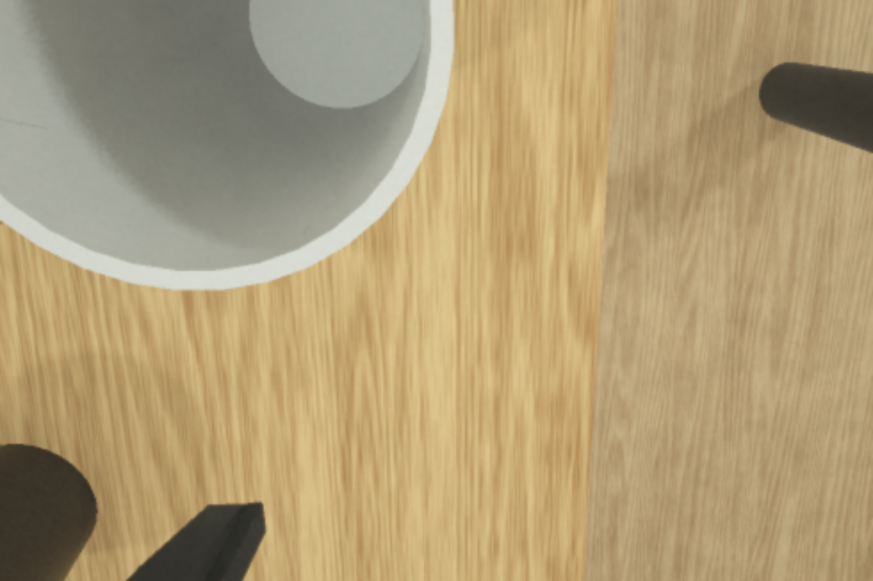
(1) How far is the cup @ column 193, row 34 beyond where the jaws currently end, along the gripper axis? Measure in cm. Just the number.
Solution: 10.0
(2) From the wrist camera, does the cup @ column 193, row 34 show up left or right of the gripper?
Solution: left
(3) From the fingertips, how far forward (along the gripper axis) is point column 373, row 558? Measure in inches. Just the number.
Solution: 5.5
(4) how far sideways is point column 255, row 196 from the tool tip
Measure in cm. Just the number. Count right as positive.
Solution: -5.7
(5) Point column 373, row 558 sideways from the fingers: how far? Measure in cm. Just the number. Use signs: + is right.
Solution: -5.7
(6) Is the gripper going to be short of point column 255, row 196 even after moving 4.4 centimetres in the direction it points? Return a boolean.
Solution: true
